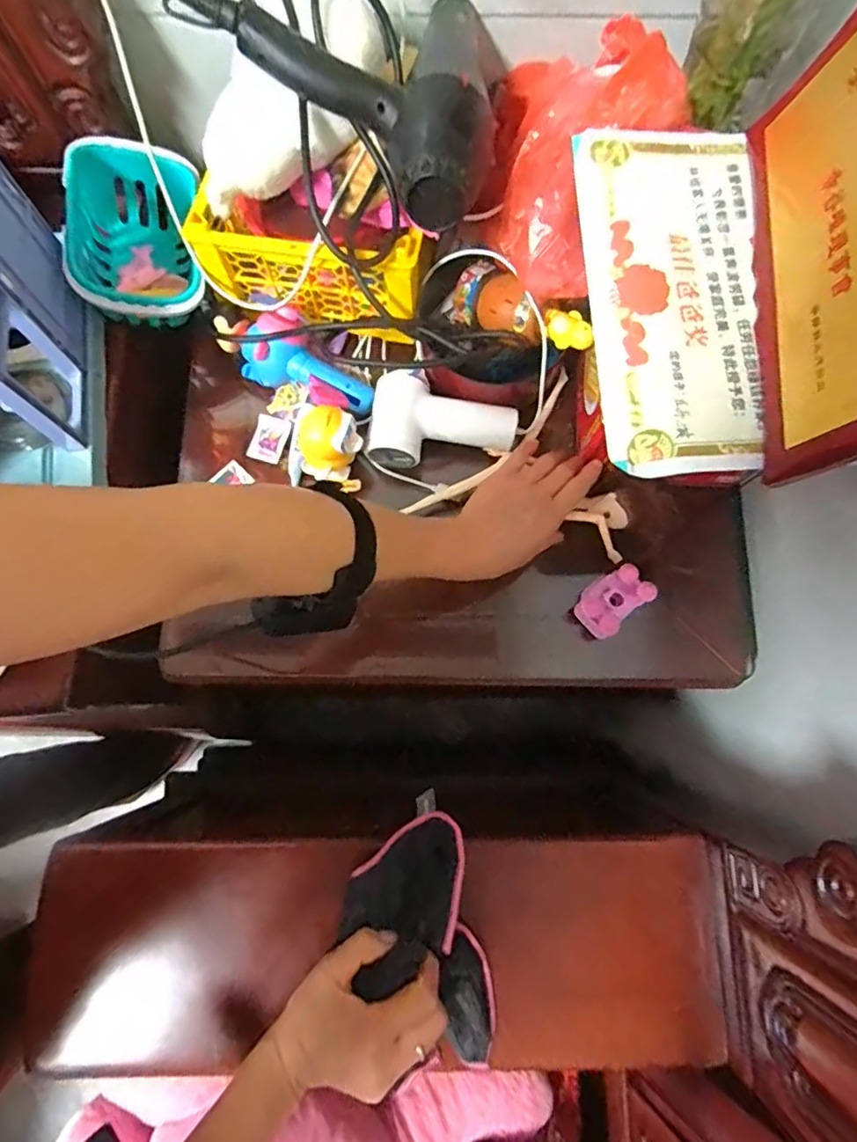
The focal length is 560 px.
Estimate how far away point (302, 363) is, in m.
0.559
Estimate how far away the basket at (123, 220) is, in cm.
57.8
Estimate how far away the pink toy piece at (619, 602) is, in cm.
54.3
